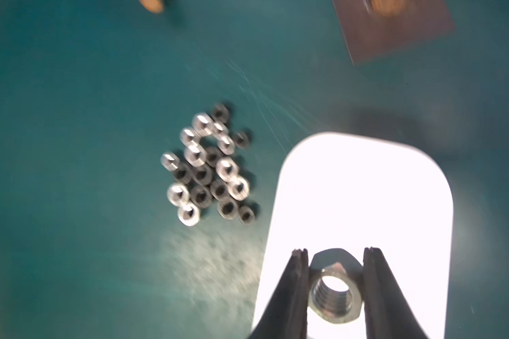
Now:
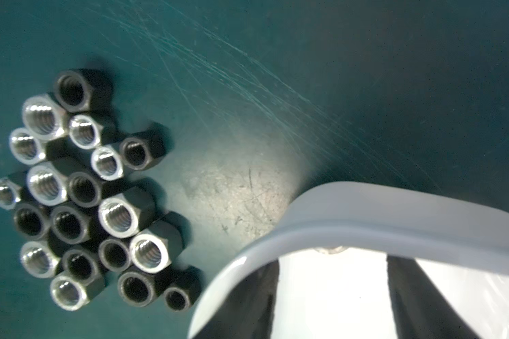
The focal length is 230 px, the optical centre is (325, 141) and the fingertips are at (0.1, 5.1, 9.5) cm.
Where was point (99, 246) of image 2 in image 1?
[213, 187]
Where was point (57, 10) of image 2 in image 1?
[215, 83]
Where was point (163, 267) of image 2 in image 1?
[244, 197]
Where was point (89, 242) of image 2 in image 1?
[209, 185]
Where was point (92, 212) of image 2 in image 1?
[214, 169]
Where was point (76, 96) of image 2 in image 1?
[219, 114]
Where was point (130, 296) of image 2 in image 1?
[225, 212]
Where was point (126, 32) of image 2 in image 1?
[243, 93]
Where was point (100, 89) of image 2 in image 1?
[229, 113]
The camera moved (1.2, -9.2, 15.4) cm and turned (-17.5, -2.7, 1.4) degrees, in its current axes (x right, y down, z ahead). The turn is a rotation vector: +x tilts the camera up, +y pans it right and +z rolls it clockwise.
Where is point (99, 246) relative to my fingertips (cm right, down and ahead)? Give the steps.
Match in image 1: (213, 187)
Lens distortion: small
Without the rotation = (213, 187) rotated by (17.5, 2.7, -1.4) degrees = (228, 118)
Parallax in x = 228 - 99 = 129 px
Pixels from centre = 228 - 325 = -97 px
Depth = (focal length * move right - pixels from centre * move ahead) / parallax = (230 * 1.2 - (-97) * 15.4) / 129 = (276 - (-1493.8)) / 129 = 1769.8 / 129 = 13.7 cm
Right of the camera: about -13.5 cm
Down from the camera: about 5.9 cm
From the fingertips = (right, down, depth) - fingertips = (-13.5, 5.9, 13.7) - (0.1, 5.1, 9.5) = (-13.6, 0.8, 4.2) cm
If I closed now, would that point be between the fingertips? no
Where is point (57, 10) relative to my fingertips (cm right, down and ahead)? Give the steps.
Match in image 1: (215, 83)
Lens distortion: small
Without the rotation = (215, 83) rotated by (17.5, 2.7, -1.4) degrees = (212, 5)
Parallax in x = 212 - 57 = 155 px
Pixels from centre = 212 - 325 = -113 px
Depth = (focal length * move right - pixels from centre * move ahead) / parallax = (230 * 1.2 - (-113) * 15.4) / 155 = (276 - (-1740.2)) / 155 = 2016.2 / 155 = 13.0 cm
Right of the camera: about -15.3 cm
Down from the camera: about -6.9 cm
From the fingertips = (right, down, depth) - fingertips = (-15.3, -6.9, 13.0) - (0.1, 5.1, 9.5) = (-15.4, -12.0, 3.5) cm
If I closed now, would that point be between the fingertips? no
